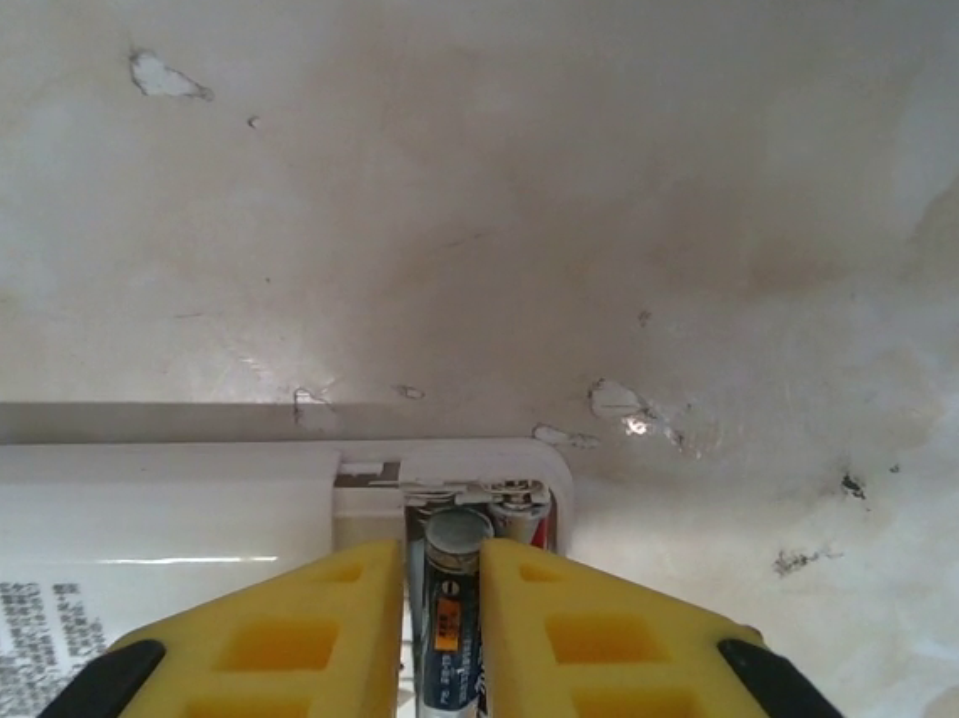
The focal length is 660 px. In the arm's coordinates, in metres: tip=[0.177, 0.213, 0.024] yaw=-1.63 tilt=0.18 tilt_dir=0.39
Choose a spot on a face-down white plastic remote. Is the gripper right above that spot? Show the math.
Face-down white plastic remote: pixel (116, 533)
Where the gripper would land: (442, 567)
Gap right in the picture ≈ -0.048 m
Gap up in the picture ≈ 0.003 m
Picture right, in the arm's axes = (cos(yaw), sin(yaw)) = (cos(-1.63), sin(-1.63)) = (-0.059, -0.998)
Picture up, in the arm's axes = (-sin(yaw), cos(yaw)) = (0.998, -0.059)
Move = gap right · picture right + gap up · picture up = -0.048 · (-0.059, -0.998) + 0.003 · (0.998, -0.059) = (0.006, 0.048) m
New position = tip + move = (0.177, 0.213) + (0.006, 0.048) = (0.183, 0.261) m
Length of the move = √(0.006² + 0.048²) = 0.048 m
Lined up (within 0.02 m)? 0.048 ≥ 0.02, so no
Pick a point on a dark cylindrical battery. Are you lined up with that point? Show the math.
Dark cylindrical battery: pixel (450, 628)
Where the gripper would land: (442, 567)
Gap right in the picture ≈ 0.001 m
Gap up in the picture ≈ -0.011 m
Picture right, in the arm's axes = (cos(yaw), sin(yaw)) = (cos(-1.63), sin(-1.63)) = (-0.059, -0.998)
Picture up, in the arm's axes = (-sin(yaw), cos(yaw)) = (0.998, -0.059)
Move = gap right · picture right + gap up · picture up = 0.001 · (-0.059, -0.998) + (-0.011) · (0.998, -0.059) = (-0.011, 0.000) m
New position = tip + move = (0.177, 0.213) + (-0.011, 0.000) = (0.166, 0.213) m
Length of the move = √((-0.011)² + 0.000²) = 0.011 m
Lined up (within 0.02 m)? 0.011 < 0.02, so yes
